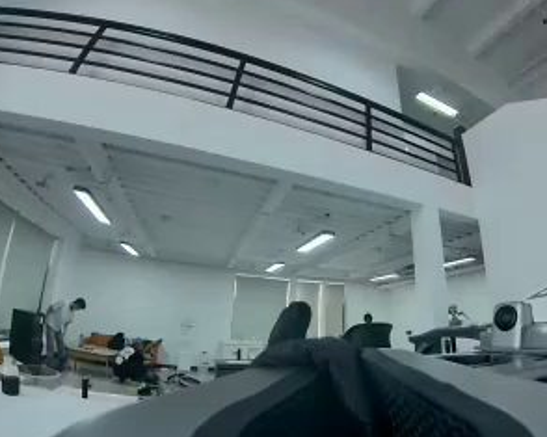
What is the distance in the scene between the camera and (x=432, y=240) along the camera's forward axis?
2487 millimetres

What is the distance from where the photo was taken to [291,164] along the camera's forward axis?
7.502 ft

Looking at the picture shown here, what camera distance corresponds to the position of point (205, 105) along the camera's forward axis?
87.38 inches

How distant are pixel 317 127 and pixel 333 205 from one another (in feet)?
3.457

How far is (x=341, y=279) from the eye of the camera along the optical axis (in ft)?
25.497

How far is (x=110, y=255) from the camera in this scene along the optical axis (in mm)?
6591

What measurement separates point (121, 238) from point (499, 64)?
8523mm

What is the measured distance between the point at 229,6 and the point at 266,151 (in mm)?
2247

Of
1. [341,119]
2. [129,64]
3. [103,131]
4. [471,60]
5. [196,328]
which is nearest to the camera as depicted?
[103,131]

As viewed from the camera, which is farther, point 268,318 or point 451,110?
point 268,318

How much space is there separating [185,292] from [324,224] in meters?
4.415

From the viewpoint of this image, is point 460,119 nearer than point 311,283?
Yes

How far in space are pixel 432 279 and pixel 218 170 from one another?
237.0 cm

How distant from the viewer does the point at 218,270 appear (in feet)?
23.652

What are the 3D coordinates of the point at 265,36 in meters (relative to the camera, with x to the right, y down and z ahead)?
(-0.186, -2.155, 3.029)

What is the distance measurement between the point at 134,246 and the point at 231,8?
15.410 feet

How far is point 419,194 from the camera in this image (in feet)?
8.473

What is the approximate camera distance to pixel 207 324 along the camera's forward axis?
22.232 feet

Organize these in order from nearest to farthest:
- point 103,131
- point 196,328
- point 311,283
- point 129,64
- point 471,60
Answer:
point 103,131, point 129,64, point 471,60, point 196,328, point 311,283

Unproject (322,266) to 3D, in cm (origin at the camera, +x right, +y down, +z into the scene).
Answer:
(112.1, 113.8, 640.8)

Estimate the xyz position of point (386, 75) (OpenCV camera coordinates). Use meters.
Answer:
(1.509, -2.056, 3.456)

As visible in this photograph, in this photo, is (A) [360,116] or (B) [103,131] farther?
(A) [360,116]

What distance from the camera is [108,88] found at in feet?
6.705
